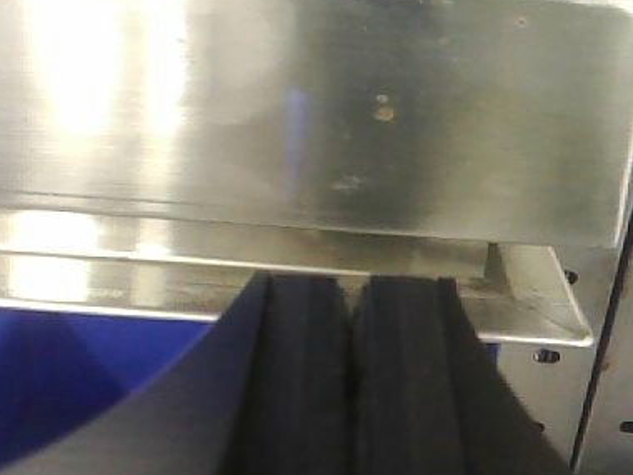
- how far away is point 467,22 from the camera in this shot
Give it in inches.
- About 8.2in.
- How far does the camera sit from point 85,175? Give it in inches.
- About 9.1in.
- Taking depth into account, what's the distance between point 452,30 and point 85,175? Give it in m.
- I'd say 0.108m.
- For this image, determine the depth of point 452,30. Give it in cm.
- Point 452,30 sits about 20.9cm away.
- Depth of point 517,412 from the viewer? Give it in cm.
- The depth is 8.8cm.
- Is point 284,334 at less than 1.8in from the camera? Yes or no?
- no
